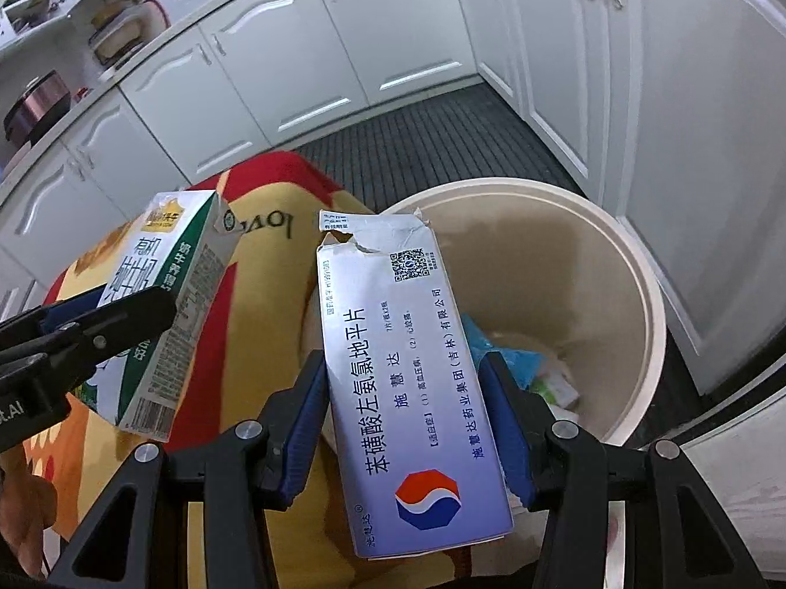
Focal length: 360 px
Query: Is the carton @ (417,451) more than 0.02 m wide, edge to edge?
Result: Yes
Query: What's the straight distance from the carton @ (417,451) over to the green-and-white box @ (180,246)? Give it in m. No need to be exact.
Result: 0.13 m
Query: Give me the depth of the green-and-white box @ (180,246). Give it in m. No need to be exact.
Result: 0.14 m
